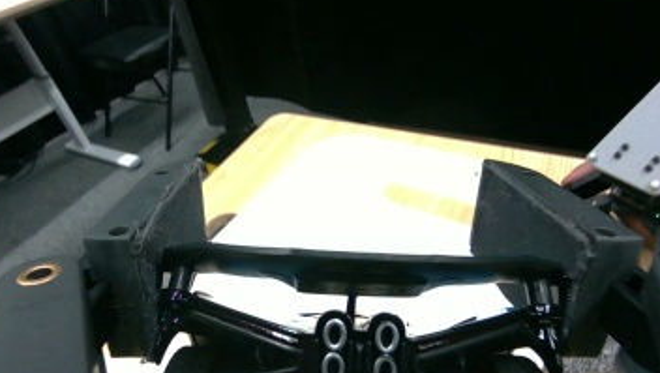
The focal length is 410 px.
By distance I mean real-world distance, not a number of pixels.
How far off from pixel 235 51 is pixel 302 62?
1.151ft

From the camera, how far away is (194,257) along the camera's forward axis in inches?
3.19

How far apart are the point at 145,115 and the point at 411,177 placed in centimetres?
212.9

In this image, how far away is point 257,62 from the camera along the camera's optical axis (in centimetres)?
137.6

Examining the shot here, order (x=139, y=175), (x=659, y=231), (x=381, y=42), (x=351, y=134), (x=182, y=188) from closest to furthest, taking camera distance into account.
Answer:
(x=182, y=188) → (x=659, y=231) → (x=351, y=134) → (x=381, y=42) → (x=139, y=175)

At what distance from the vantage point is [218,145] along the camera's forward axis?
69.64 inches

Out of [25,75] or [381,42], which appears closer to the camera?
[381,42]

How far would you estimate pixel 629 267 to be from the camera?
0.254 feet

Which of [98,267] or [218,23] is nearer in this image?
[98,267]

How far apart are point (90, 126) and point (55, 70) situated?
324 mm

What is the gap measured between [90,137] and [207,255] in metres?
2.286

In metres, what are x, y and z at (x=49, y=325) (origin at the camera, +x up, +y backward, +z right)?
(-0.020, -0.057, -0.041)

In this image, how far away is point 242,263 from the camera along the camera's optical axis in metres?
0.080

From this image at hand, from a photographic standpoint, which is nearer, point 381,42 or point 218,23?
point 381,42

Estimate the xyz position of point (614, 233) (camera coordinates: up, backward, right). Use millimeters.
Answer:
(-9, -78, 53)

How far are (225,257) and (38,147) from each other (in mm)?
2359

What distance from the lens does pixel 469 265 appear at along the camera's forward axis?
8.1cm

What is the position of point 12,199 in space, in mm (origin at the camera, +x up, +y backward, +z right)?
(-57, -1701, -1390)

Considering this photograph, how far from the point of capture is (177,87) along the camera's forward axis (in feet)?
7.700

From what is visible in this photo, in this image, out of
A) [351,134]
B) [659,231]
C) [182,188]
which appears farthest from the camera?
[351,134]

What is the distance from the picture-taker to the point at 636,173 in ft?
0.945

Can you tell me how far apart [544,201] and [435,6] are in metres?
0.829

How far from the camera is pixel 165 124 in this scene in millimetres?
2037
